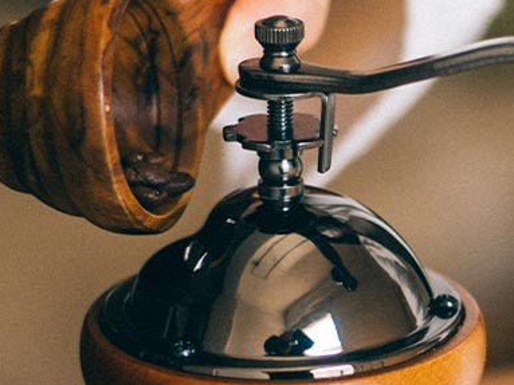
Input: What is the true length of the chrome dome lid near (282, 293), not its size in pixels? A rough figure will do.
Output: about 78 millimetres
Input: Give me the depth of the chrome dome lid near (282, 293). A rough figure will do.
Output: about 481 millimetres
